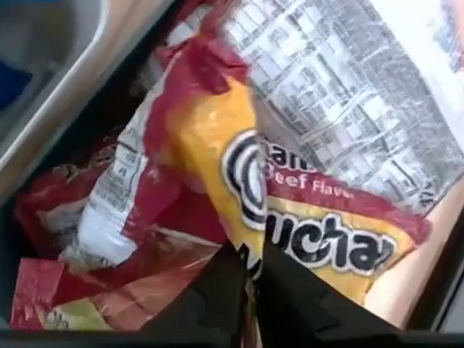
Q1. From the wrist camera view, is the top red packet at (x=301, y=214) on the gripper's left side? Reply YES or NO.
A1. NO

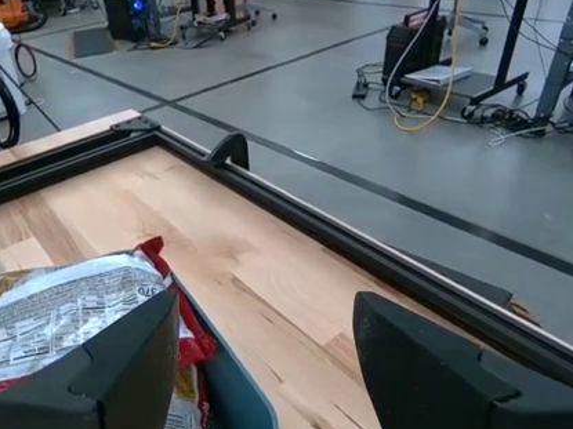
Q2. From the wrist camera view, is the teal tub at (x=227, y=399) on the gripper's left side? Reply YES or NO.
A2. YES

